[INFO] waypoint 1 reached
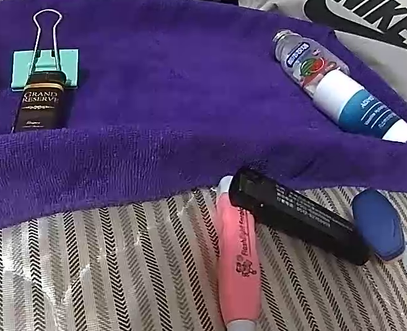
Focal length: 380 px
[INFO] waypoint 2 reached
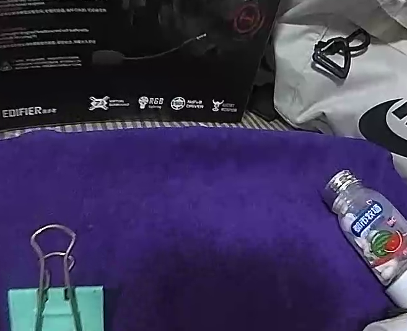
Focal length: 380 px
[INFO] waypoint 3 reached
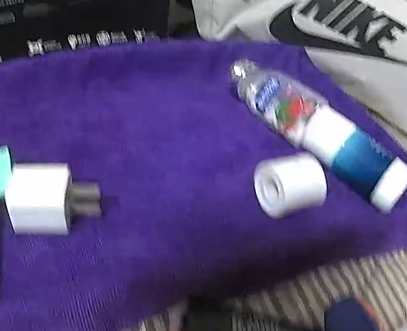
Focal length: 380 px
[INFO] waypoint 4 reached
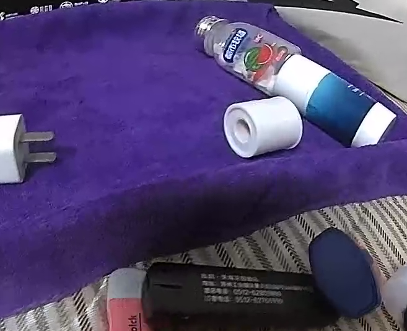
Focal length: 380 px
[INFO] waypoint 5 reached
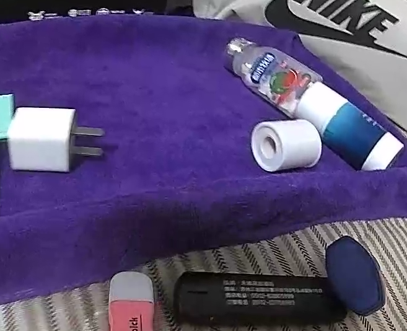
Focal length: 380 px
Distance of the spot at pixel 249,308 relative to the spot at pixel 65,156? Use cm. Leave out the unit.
10.8
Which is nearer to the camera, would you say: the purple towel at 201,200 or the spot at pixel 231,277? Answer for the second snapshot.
spot at pixel 231,277
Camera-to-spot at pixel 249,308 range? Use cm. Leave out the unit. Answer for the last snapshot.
14.3
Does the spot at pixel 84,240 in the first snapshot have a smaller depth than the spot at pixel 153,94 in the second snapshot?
Yep
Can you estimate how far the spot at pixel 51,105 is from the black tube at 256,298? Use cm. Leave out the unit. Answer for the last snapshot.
16.8
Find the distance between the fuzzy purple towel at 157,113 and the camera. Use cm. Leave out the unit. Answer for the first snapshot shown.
22.4
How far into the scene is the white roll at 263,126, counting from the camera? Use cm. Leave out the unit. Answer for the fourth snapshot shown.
18.9
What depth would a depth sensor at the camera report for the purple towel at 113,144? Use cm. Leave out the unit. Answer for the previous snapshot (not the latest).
19.3
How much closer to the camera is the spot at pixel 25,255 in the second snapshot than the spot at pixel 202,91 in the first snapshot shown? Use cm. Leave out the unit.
8.7
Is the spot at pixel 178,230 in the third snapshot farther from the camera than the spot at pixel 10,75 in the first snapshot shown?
Nope
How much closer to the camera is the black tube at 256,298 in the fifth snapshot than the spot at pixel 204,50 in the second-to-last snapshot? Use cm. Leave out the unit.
14.3
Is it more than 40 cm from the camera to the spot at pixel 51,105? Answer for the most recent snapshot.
Nope
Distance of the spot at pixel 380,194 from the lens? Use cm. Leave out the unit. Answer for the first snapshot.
17.9
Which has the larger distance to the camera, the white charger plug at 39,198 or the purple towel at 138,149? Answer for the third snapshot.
purple towel
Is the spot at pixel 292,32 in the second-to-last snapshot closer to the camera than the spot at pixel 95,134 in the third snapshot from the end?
Nope
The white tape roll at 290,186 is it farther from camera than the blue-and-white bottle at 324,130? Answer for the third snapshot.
Nope
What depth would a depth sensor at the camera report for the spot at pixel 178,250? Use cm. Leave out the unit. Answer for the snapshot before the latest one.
14.8
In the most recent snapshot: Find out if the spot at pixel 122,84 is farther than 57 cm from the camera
Nope
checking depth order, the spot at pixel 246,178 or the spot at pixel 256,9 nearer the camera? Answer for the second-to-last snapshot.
spot at pixel 246,178
